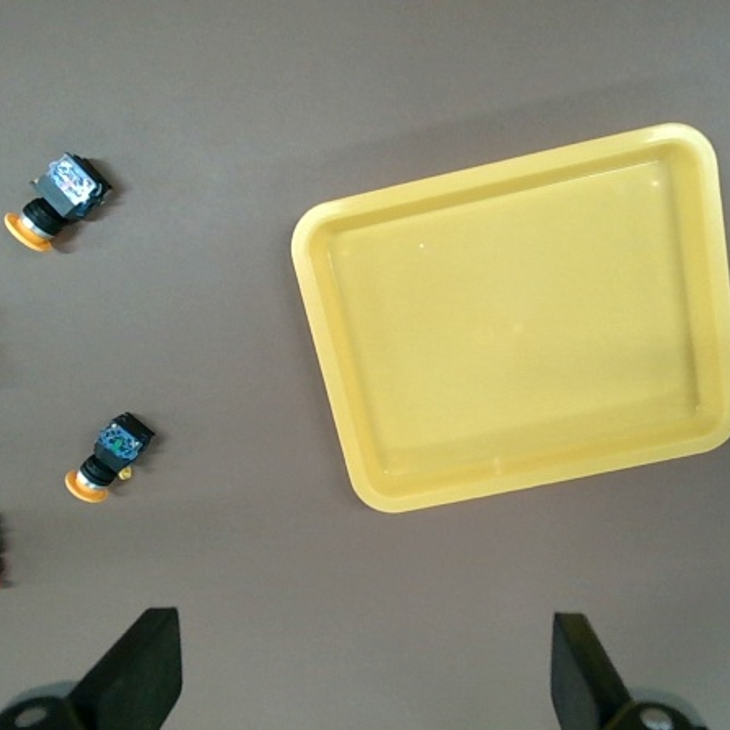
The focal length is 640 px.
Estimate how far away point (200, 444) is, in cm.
57.3
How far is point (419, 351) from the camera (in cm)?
54.4
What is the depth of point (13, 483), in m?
0.589
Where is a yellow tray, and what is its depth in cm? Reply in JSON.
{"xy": [524, 311], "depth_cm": 53.3}
